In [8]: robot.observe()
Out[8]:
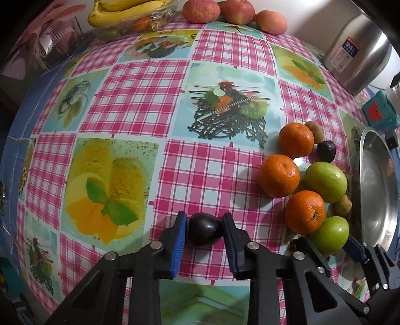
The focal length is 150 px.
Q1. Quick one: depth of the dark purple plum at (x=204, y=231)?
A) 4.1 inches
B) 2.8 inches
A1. A

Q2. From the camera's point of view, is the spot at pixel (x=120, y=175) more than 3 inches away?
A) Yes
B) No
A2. A

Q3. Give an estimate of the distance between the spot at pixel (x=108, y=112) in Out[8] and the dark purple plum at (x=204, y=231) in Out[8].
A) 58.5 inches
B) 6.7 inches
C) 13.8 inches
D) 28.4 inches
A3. B

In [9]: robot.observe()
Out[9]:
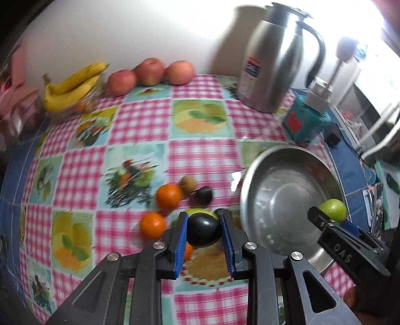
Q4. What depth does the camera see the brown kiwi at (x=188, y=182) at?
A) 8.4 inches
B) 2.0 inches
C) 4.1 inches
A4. A

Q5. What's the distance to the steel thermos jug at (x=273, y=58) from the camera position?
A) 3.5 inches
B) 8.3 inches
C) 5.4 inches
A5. B

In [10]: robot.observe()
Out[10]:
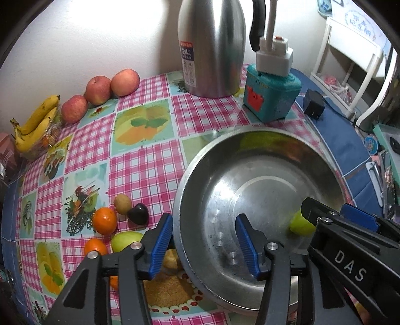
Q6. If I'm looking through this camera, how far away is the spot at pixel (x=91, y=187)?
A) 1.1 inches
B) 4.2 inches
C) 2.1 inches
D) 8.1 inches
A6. D

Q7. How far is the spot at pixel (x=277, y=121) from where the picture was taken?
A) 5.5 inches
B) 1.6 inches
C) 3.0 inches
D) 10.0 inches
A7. D

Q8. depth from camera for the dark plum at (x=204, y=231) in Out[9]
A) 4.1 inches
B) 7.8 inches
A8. A

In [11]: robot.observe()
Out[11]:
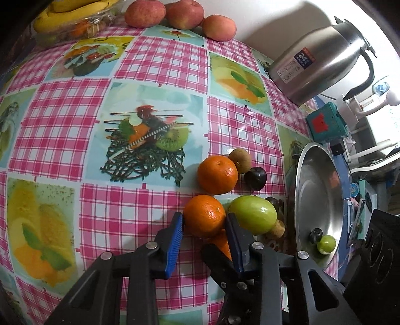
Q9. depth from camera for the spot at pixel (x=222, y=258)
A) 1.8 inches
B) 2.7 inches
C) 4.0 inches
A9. C

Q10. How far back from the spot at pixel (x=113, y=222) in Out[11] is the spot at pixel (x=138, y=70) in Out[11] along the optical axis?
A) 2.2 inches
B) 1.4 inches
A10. B

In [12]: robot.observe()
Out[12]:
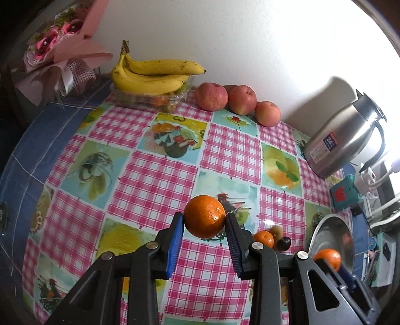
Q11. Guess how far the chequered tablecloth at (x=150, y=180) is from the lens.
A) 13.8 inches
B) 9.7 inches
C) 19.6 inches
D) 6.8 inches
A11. B

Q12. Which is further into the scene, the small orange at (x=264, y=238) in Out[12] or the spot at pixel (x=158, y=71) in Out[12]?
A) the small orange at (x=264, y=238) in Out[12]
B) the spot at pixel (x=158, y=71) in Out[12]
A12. B

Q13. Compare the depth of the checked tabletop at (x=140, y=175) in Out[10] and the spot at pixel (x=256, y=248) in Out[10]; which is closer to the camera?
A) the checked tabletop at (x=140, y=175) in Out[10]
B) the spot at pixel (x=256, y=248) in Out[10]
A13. B

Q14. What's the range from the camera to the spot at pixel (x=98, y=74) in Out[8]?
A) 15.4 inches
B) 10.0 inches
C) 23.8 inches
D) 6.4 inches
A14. D

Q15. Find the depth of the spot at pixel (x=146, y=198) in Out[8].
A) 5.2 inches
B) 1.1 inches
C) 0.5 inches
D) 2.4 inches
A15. A

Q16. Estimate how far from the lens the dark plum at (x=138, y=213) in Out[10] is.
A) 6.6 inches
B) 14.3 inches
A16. A

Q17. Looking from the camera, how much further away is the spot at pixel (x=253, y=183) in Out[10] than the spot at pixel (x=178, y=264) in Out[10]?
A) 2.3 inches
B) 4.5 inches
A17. A

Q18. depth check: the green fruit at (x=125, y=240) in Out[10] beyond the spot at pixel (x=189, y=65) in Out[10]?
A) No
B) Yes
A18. A

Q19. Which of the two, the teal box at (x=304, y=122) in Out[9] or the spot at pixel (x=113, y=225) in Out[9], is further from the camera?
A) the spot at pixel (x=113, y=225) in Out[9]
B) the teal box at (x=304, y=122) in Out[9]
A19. B

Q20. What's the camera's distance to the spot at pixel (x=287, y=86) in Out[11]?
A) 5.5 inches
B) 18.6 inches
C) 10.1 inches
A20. C

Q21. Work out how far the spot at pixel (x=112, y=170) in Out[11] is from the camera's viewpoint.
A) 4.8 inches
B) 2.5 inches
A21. A

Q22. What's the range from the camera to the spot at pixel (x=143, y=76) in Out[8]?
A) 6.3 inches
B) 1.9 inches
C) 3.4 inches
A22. A

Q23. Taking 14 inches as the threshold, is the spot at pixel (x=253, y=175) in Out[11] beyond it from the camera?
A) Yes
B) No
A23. B

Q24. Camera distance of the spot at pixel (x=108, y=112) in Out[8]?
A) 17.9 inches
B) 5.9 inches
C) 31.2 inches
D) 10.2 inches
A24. B

